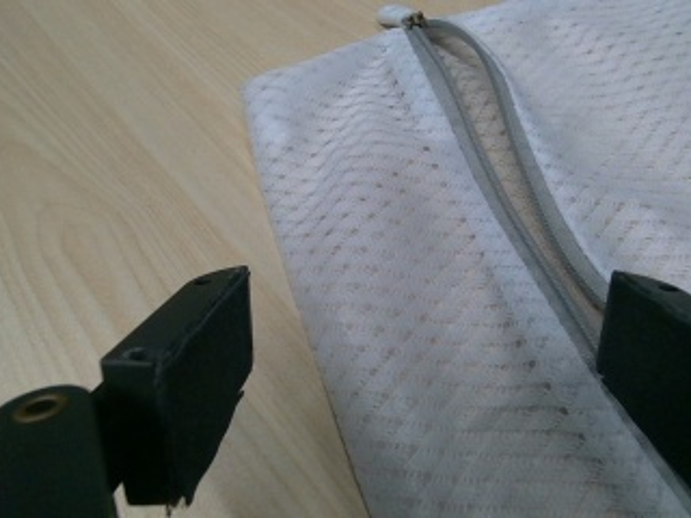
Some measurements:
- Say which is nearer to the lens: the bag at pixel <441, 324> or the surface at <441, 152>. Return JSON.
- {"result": "bag at pixel <441, 324>"}
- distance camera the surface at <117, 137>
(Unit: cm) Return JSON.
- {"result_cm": 17.3}
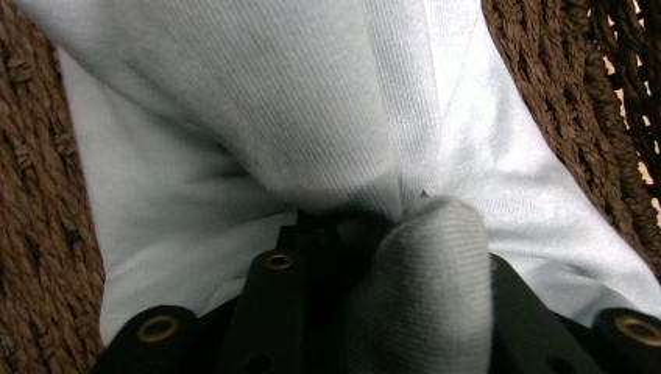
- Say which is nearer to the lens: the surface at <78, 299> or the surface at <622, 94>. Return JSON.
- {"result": "surface at <78, 299>"}
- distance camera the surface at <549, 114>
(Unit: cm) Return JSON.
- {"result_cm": 15.2}
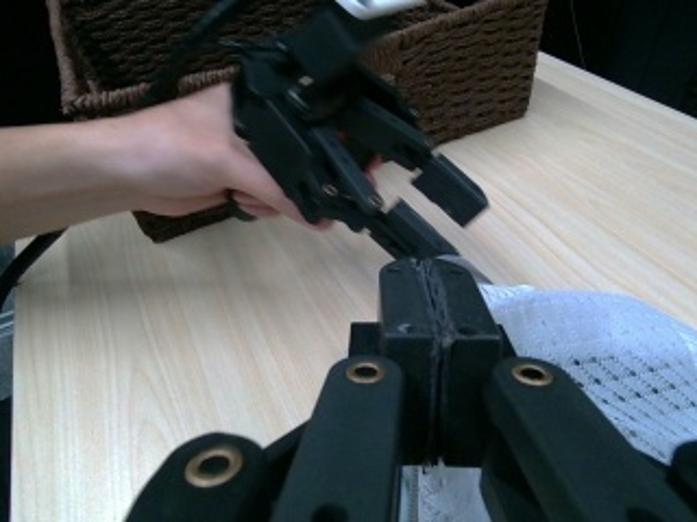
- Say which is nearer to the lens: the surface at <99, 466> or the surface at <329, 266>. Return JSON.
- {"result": "surface at <99, 466>"}
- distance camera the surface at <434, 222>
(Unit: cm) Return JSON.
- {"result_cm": 36.6}
